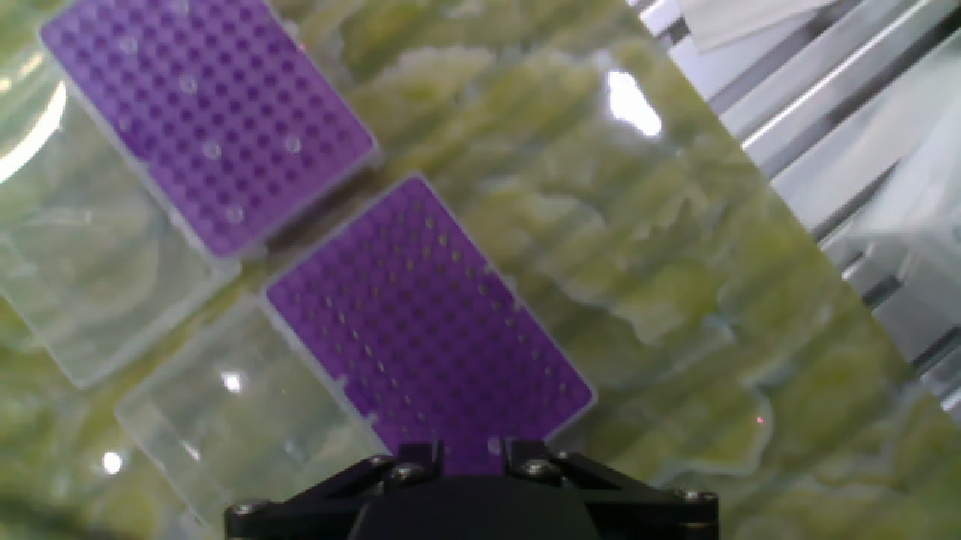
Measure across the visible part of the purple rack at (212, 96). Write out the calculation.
Actual size ≈ 7.9 cm
Edge pixels: (131, 154), (285, 33)
Apparent size = √((285 - 131)² + (154 - 33)²) = 196 px
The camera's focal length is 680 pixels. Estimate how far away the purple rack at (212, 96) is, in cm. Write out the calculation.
Distance from the camera = focal length · actual size / apparent size = 680 · 7.9 / 196 = 27.4 cm
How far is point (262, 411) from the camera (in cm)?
31.8
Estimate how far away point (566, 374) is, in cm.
27.6
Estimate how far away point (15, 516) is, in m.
0.314
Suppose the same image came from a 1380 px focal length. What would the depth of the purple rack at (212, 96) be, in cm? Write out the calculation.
Distance from the camera = focal length · actual size / apparent size = 1380 · 7.9 / 196 = 55.6 cm
